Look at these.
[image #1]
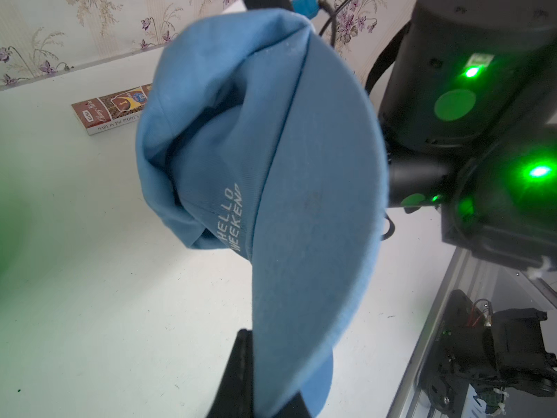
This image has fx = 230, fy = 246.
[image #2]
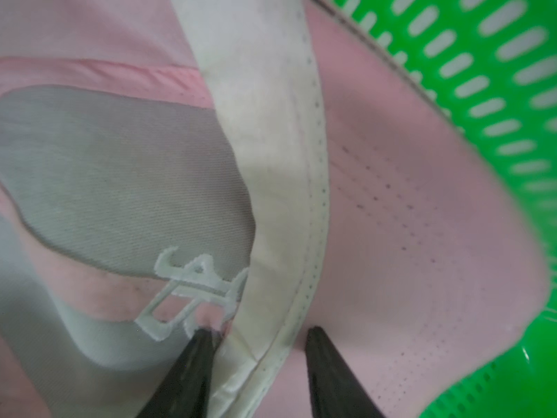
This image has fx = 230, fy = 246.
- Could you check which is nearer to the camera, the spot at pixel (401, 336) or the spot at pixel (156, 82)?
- The spot at pixel (156, 82), it seems.
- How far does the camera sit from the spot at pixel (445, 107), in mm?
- It's about 79 millimeters away.
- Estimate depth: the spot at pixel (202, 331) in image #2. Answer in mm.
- About 83 millimeters.
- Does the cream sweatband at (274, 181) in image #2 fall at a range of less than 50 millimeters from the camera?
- no
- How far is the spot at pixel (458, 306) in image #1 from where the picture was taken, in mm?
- The camera is 466 millimeters from the spot at pixel (458, 306) in image #1.
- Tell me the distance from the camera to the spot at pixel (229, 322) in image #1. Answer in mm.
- 314 millimeters, roughly.
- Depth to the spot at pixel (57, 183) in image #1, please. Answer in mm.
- Looks like 296 millimeters.
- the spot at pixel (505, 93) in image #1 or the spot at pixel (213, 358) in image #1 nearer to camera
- The spot at pixel (505, 93) in image #1 is in front.
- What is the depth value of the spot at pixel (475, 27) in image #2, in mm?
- Roughly 64 millimeters from the viewpoint.
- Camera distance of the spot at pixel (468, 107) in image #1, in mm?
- About 114 millimeters.
